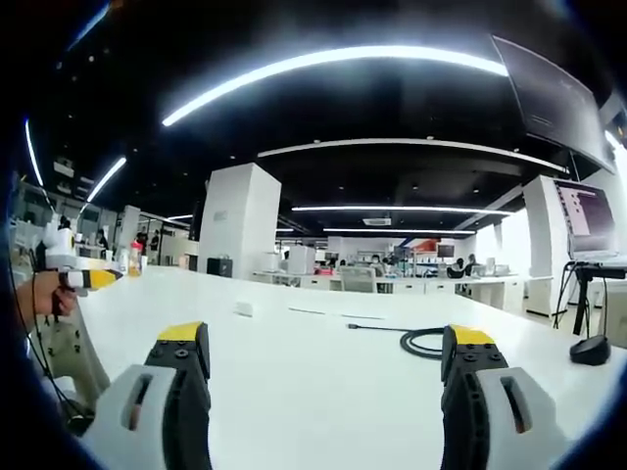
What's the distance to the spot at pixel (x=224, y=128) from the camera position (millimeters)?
That's 2607mm.
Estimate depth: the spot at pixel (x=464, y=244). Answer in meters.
5.597m from the camera.
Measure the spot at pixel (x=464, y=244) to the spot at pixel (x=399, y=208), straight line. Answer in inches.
The distance is about 111.4in.
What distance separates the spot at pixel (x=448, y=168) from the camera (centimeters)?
Looks like 324.5cm.
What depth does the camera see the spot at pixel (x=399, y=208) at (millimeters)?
The depth is 5063mm.
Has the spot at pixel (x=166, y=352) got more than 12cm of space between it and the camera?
No
